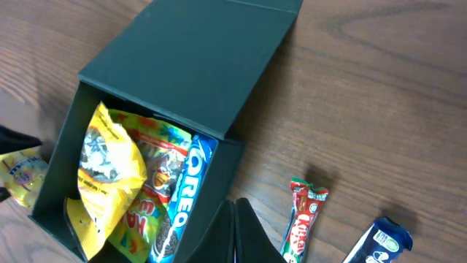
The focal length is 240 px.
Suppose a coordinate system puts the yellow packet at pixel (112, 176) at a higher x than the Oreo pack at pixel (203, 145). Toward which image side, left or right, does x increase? Left.
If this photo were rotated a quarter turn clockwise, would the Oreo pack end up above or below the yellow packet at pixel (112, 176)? Below.
